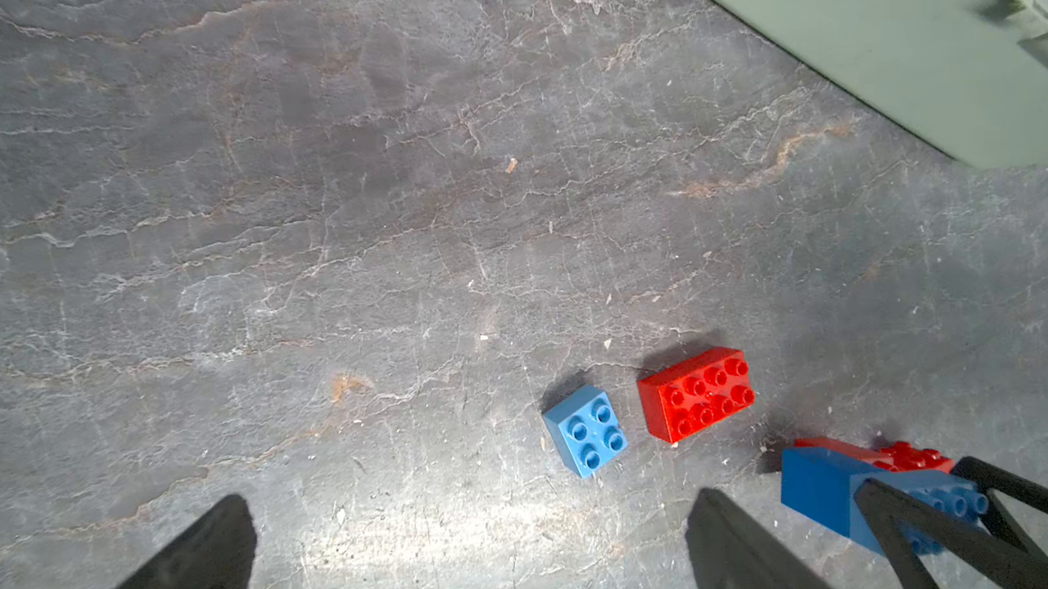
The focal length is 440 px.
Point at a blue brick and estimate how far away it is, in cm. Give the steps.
Position in the image: (586, 432)
Edge pixels: (556, 446), (615, 417)
Size in pixels = sqrt((615 - 556)**2 + (446 - 417)**2) = 66 px
Actual size ~ 3.4 cm
Distance from the camera = focal length * actual size / size in pixels = 440 * 3.4 / 66 = 22.7 cm
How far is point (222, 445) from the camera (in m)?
0.195
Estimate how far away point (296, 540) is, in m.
0.203
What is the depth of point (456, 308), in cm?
22.9
